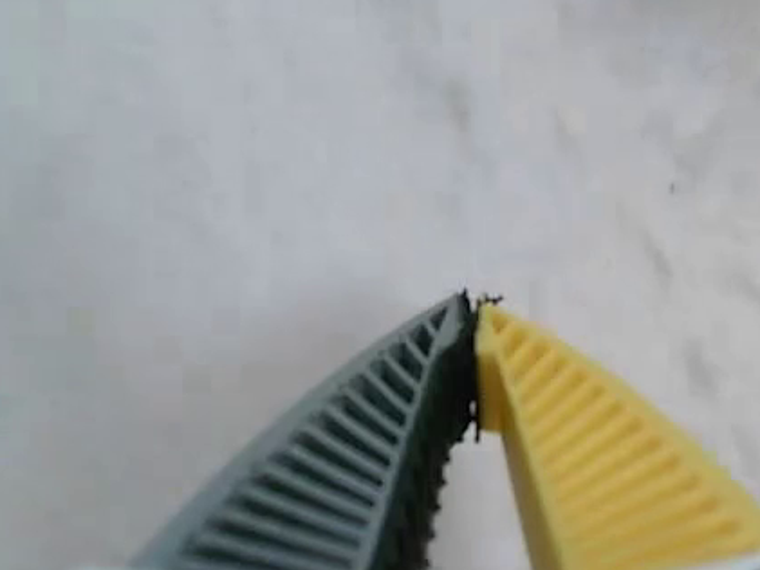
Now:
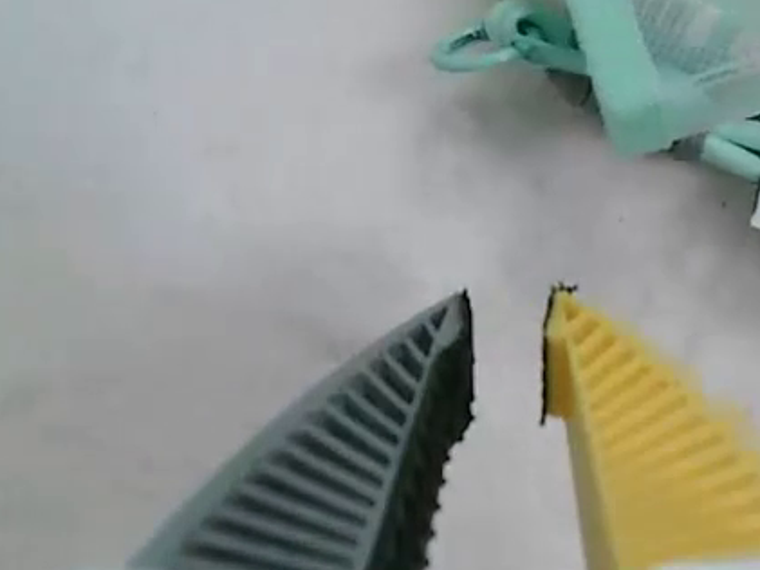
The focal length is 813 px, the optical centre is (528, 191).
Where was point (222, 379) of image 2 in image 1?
[280, 64]
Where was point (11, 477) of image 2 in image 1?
[28, 136]
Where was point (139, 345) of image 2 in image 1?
[201, 21]
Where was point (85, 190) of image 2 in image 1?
out of view
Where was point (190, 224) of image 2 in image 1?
out of view
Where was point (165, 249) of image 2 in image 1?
out of view
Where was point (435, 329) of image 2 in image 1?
on the gripper
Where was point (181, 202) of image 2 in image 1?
out of view
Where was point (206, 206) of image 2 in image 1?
out of view
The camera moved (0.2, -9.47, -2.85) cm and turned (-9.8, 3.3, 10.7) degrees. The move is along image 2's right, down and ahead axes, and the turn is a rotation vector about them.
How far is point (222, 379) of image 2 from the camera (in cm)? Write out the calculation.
In image 1: (280, 64)
Lens distortion: small
Corrected for the turn = (280, 64) rotated by (9.8, -3.3, -10.7) degrees = (183, -30)
Parallax in y = -30 - 379 = -409 px
Pixels from centre = -30 - 191 = -221 px
Depth = (focal length * move down - pixels from centre * move ahead) / parallax = (813 * (-9.47) - (-221) * (-2.85)) / (-409) = (-7699.11 - 629.85) / (-409) = -8328.96 / (-409) = 20.4 cm
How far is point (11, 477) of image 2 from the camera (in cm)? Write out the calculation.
In image 1: (28, 136)
Lens distortion: small
Corrected for the turn = (28, 136) rotated by (9.8, -3.3, -10.7) degrees = (-63, 94)
Parallax in y = 94 - 477 = -383 px
Pixels from centre = 94 - 191 = -97 px
Depth = (focal length * move down - pixels from centre * move ahead) / parallax = (813 * (-9.47) - (-97) * (-2.85)) / (-383) = (-7699.11 - 276.45) / (-383) = -7975.56 / (-383) = 20.8 cm
